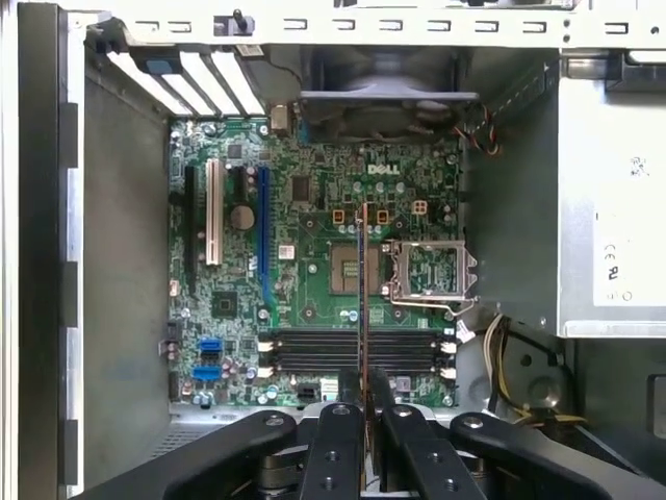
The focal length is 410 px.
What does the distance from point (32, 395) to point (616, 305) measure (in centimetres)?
28.9

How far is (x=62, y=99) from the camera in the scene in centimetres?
19.4

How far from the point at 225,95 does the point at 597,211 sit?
9.89 inches

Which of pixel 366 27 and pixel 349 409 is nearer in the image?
pixel 349 409

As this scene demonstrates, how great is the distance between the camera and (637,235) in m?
0.205

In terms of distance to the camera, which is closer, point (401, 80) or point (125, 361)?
point (401, 80)

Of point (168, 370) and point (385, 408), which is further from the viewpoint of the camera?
point (168, 370)

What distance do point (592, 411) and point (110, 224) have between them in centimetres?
38.9

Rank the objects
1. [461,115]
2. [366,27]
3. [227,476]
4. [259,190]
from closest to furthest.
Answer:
[227,476] → [366,27] → [461,115] → [259,190]

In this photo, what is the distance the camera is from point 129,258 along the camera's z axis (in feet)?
0.957

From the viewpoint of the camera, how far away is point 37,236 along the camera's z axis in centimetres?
19.3

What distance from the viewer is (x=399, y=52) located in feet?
0.662

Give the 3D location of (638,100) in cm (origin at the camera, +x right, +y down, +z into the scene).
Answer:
(15.2, -7.7, 20.3)

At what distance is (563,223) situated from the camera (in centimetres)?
20.5

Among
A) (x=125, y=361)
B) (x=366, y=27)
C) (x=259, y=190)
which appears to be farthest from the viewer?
(x=259, y=190)

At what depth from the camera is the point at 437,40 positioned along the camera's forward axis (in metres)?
0.188

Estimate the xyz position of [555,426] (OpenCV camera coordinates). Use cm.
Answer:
(15.8, 12.3, 29.1)

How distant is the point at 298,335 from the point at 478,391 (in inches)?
6.52

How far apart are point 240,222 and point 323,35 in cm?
18.5

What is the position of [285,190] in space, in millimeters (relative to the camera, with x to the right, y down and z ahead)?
(-41, -54, 348)

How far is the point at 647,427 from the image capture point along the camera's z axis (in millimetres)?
210

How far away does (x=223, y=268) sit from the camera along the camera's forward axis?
34.8 cm

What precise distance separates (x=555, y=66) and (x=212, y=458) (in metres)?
0.230
